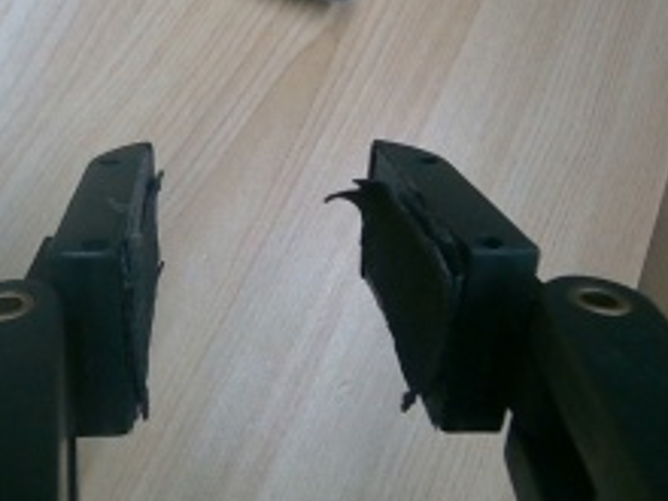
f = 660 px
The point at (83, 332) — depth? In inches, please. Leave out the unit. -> 3.1
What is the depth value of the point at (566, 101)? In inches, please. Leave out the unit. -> 9.0
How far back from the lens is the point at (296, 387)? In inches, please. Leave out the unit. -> 6.9
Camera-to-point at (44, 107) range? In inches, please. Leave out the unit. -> 6.4
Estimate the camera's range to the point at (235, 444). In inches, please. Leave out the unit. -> 6.6
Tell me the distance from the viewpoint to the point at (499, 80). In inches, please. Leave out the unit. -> 8.7
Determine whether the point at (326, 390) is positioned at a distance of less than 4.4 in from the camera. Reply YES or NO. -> NO
